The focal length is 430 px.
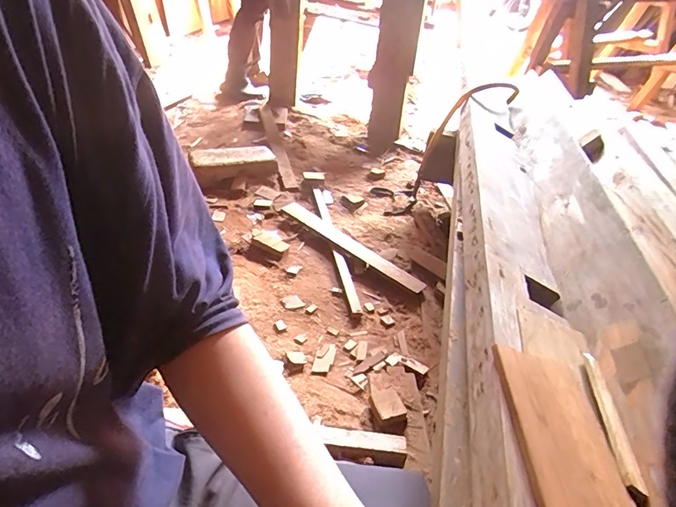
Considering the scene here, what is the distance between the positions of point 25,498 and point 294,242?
3.321ft

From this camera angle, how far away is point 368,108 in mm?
1815

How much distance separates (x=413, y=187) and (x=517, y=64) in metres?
0.509

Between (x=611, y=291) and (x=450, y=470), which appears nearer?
(x=450, y=470)

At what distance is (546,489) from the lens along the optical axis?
1.233ft

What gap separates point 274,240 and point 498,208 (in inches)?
25.27

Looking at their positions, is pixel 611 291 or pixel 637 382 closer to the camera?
pixel 637 382

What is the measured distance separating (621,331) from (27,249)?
623 millimetres

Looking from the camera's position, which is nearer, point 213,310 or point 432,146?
point 213,310

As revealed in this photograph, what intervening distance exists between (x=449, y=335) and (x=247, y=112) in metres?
1.592

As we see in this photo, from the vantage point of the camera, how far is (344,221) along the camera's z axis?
133.1 centimetres

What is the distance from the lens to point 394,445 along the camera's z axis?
717 millimetres

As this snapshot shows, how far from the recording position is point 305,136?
1.785m

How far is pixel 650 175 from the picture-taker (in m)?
0.955

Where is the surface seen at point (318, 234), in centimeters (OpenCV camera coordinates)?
(-5.7, -5.4, 124.8)

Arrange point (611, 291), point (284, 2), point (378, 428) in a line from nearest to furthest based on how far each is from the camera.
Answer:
1. point (611, 291)
2. point (378, 428)
3. point (284, 2)

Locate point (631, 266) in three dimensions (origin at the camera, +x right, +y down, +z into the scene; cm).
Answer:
(41.2, 1.8, 60.6)

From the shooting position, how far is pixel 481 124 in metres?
1.167

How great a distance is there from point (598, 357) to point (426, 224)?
0.791 metres

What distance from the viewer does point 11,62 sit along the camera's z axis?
19.2 centimetres

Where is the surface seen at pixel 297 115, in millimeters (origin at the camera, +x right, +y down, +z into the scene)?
(-178, -611, 1919)

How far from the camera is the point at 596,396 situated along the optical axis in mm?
498

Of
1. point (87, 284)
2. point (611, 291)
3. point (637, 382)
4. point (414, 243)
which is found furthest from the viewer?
point (414, 243)
